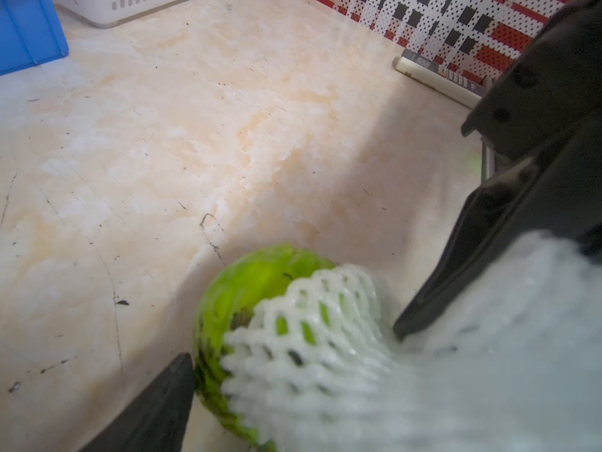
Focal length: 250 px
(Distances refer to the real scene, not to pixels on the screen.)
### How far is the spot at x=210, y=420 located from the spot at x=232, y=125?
20.6 cm

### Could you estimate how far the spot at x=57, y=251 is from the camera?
13.4 cm

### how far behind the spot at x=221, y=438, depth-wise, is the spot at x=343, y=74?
22.9 cm

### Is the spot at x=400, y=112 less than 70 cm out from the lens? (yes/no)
yes

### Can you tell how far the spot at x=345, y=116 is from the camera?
29.2 cm

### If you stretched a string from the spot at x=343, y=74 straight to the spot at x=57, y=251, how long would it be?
35.2 cm

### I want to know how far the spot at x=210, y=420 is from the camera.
11.8 cm

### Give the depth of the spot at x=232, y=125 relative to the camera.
23.0 cm

